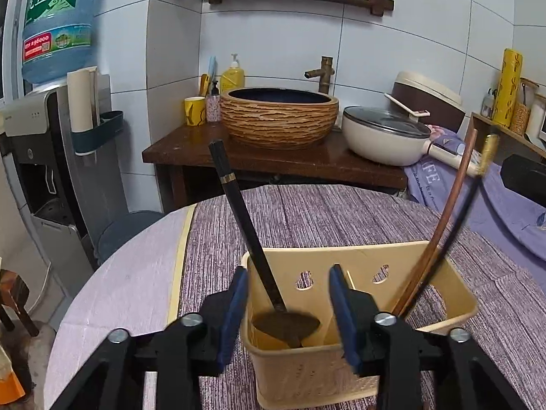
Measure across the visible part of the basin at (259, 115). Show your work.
True size ≈ 33.2 cm
Edges: (221, 114), (334, 123)
Size in the image = sqrt((334 - 221)^2 + (123 - 114)^2) = 113 px
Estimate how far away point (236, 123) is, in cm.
69.0
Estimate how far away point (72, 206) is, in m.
0.560
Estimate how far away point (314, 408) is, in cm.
18.8
